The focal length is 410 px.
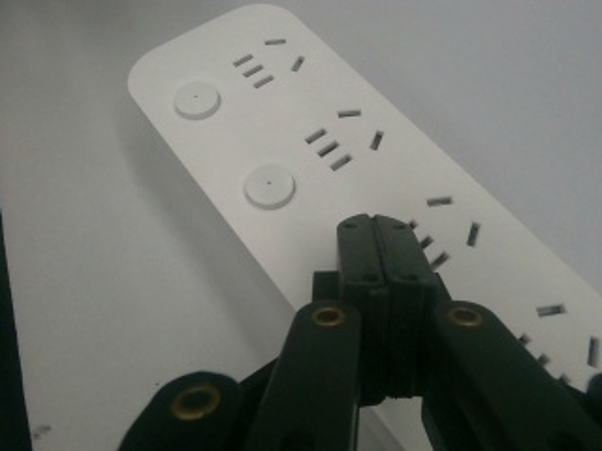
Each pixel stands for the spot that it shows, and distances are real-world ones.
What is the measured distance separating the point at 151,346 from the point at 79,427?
1.18 inches

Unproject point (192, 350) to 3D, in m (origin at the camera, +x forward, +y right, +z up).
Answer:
(0.136, -0.035, -0.041)

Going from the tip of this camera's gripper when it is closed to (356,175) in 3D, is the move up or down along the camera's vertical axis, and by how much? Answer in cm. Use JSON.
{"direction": "up", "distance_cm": 2.2}

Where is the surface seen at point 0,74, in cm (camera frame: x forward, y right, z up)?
(19.2, -13.5, 6.9)

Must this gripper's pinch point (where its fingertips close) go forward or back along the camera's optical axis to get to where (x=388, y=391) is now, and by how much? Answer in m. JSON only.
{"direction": "back", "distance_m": 0.036}

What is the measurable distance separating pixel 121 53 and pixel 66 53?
0.026 m

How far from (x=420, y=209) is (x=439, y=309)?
55 mm

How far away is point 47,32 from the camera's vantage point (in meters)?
0.203

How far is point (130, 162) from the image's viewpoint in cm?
16.9

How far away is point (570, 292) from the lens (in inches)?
4.24

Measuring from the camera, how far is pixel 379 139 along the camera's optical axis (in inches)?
5.20

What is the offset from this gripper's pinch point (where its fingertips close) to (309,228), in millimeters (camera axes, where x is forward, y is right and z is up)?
(8, -13, 6)

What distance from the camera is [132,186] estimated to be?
0.538ft

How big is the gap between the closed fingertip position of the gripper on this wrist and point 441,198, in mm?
33

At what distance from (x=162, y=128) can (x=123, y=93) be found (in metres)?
0.065

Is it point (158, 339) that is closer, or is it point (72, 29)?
point (158, 339)

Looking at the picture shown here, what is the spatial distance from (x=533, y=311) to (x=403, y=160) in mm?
57

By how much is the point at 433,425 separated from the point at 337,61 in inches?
4.85

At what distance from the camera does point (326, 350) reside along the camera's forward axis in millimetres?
62

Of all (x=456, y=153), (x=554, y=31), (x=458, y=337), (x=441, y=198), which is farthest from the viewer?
(x=554, y=31)

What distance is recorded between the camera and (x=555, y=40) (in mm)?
192

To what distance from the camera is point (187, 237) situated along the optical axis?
0.505 ft

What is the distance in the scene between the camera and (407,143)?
0.131m

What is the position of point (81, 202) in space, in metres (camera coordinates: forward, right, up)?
(0.162, -0.084, 0.009)

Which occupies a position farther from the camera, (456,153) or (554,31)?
(554,31)

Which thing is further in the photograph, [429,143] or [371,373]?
[429,143]

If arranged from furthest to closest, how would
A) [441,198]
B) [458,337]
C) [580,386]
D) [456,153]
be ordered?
[456,153], [441,198], [580,386], [458,337]
